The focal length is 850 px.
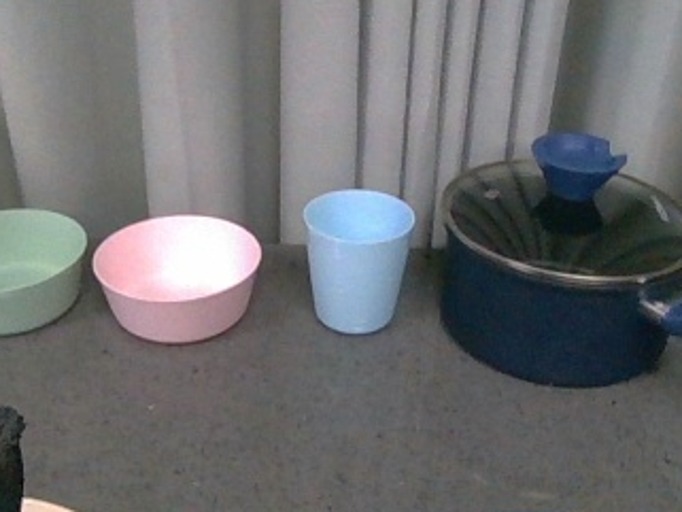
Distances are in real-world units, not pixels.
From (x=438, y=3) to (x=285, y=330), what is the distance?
0.802ft

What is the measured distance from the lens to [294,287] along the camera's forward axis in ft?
2.084

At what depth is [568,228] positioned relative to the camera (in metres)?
0.555

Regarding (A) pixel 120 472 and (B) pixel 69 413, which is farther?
(B) pixel 69 413

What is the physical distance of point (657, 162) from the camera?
2.148 ft

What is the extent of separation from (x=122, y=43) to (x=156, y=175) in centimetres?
10.2

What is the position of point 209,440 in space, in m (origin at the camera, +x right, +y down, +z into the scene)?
(-0.077, 0.108, 0.489)

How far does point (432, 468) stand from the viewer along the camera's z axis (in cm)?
47.9

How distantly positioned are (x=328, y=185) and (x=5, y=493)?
0.562 m

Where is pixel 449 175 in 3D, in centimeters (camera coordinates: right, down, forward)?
(8.2, -6.2, 65.3)

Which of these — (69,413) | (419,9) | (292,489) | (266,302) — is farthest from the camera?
(266,302)

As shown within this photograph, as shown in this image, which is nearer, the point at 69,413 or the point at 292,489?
the point at 292,489

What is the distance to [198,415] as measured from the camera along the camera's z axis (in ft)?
1.670

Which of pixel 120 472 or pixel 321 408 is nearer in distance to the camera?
pixel 120 472

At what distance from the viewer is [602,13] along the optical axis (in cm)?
61.5

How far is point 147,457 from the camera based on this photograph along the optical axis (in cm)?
47.5

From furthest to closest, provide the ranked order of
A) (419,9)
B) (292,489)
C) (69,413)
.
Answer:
(419,9) > (69,413) > (292,489)

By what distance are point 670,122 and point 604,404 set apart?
9.21 inches

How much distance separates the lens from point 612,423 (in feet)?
1.696

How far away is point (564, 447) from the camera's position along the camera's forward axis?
49.8cm

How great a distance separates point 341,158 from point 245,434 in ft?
0.769

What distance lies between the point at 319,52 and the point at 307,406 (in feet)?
0.798

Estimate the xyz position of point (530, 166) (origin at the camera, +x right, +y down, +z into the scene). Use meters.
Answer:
(0.138, -0.065, 0.627)
